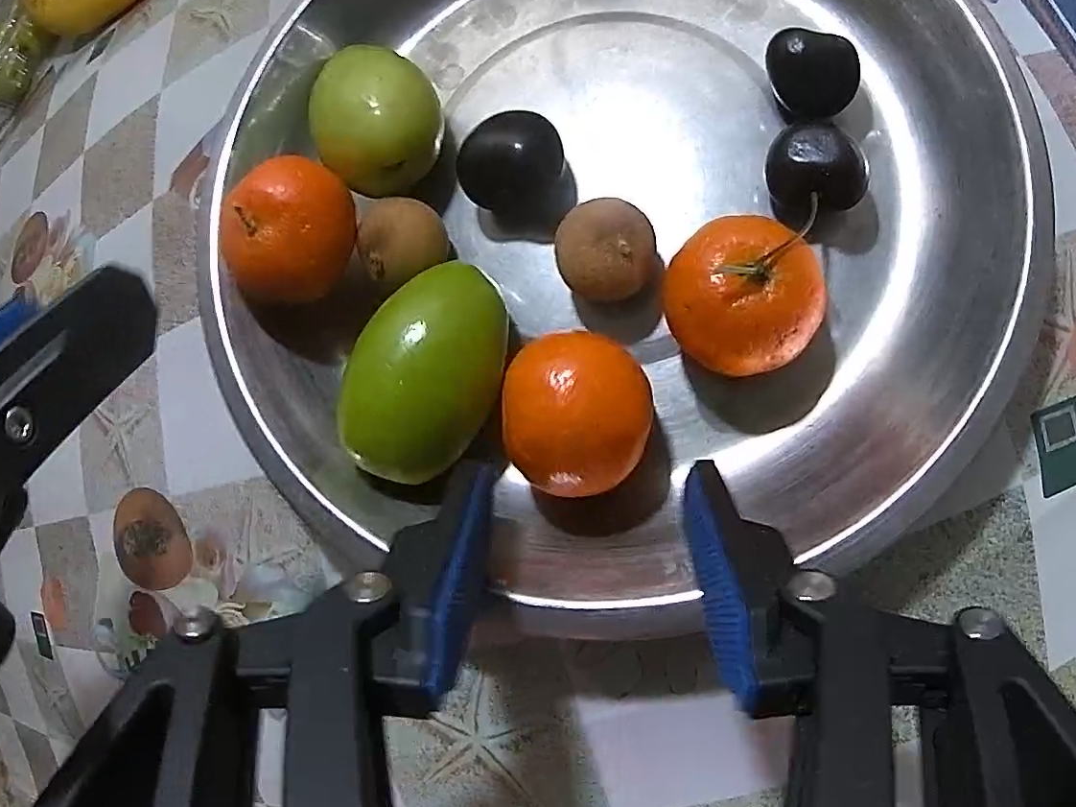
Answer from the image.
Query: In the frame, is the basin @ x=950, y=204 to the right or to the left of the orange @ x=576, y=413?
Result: right
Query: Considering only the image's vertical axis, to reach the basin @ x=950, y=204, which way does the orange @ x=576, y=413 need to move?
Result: up
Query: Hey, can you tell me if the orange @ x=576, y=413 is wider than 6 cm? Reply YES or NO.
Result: NO
